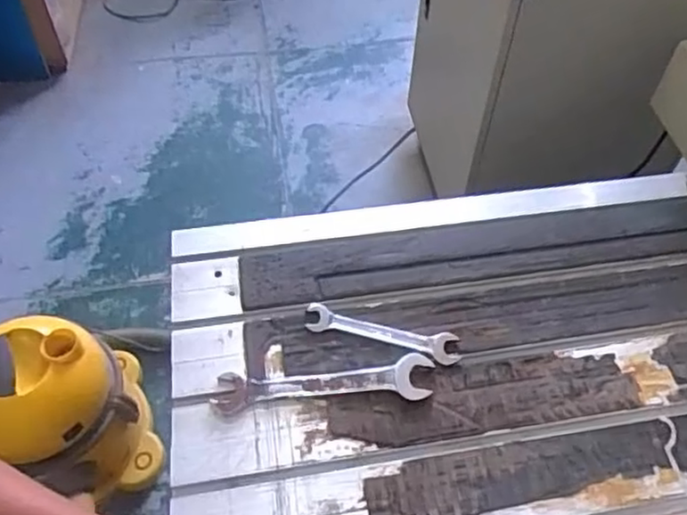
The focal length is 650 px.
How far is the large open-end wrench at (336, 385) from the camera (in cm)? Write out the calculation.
Opposite edges: (216, 385), (435, 368)
Actual span across the line of sight ~ 25.7 cm
Span in pixels = sqrt((435 - 216)**2 + (385 - 368)**2) = 220 px
Distance = focal length * actual span / span in pixels = 650 * 25.7 / 220 = 75.9 cm
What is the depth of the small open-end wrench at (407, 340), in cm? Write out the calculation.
Opposite edges: (305, 317), (459, 352)
Actual span across the line of sight ~ 19.6 cm
Span in pixels = sqrt((459 - 305)**2 + (352 - 317)**2) = 158 px
Distance = focal length * actual span / span in pixels = 650 * 19.6 / 158 = 80.6 cm
